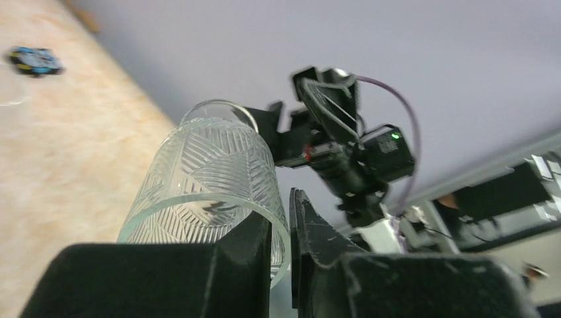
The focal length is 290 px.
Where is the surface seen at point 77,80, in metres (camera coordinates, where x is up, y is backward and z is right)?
(0.163, -0.589, -0.433)

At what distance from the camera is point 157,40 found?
0.724 m

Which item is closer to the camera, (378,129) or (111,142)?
(378,129)

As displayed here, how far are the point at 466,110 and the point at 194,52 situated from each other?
0.673 m

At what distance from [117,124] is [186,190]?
603 mm

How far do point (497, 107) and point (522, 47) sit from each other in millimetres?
129

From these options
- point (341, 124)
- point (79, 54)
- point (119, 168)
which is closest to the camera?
point (341, 124)

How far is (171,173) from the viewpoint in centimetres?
12.2

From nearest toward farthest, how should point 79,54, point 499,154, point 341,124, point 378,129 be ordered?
point 341,124 < point 378,129 < point 79,54 < point 499,154

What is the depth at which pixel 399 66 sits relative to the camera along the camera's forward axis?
2.119 feet

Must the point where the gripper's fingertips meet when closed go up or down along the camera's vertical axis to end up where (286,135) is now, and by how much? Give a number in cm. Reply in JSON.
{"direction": "up", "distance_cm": 4.7}

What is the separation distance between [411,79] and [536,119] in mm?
296

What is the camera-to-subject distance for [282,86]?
72.2 centimetres

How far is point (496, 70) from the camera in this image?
2.003ft

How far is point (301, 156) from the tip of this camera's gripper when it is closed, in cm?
16.1

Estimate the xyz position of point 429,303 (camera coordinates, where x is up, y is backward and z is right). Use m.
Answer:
(-0.016, -0.030, 0.015)

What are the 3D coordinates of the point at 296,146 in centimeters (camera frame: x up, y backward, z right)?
(1.4, -31.9, 1.3)

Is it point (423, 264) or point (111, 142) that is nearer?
point (423, 264)

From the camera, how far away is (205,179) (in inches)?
4.66

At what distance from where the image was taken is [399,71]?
0.652 metres

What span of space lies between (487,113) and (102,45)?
0.933 meters

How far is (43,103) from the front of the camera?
0.512 meters

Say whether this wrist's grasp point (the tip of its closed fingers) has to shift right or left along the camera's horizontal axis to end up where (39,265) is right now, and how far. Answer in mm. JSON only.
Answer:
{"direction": "left", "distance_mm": 28}

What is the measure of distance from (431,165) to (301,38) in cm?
45.9

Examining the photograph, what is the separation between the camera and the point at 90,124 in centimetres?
56.6

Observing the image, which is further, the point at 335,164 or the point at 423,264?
the point at 335,164

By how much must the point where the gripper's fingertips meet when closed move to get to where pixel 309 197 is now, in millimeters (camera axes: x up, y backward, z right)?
(-96, -720, 75)
